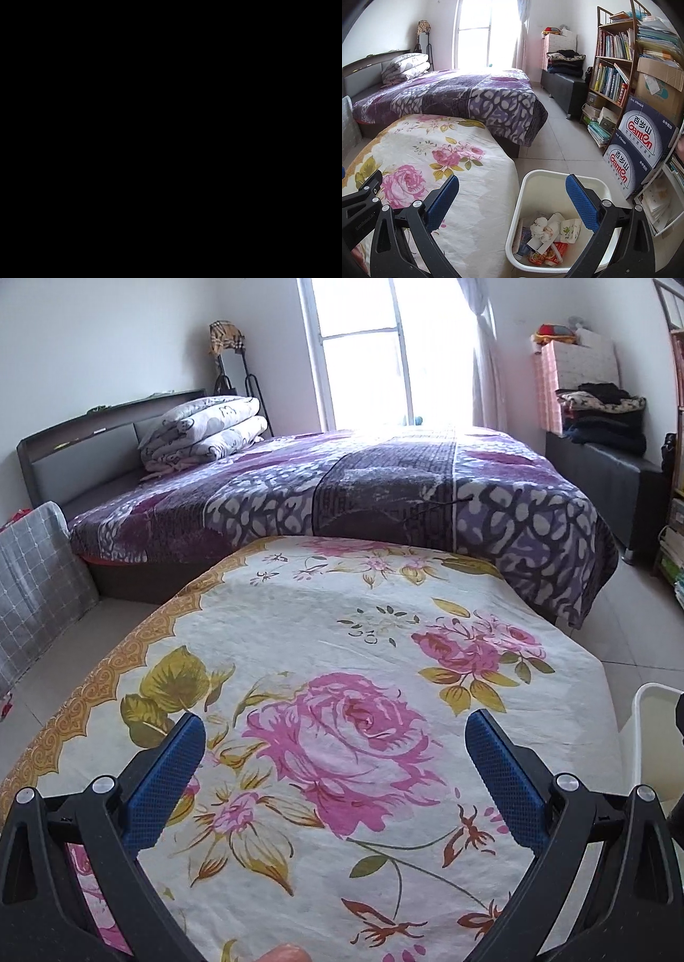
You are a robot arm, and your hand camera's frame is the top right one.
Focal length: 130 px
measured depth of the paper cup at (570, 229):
345 mm
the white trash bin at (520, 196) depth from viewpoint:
237 mm
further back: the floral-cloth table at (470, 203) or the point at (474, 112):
The point at (474, 112)
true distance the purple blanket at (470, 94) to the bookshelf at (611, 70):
997 mm
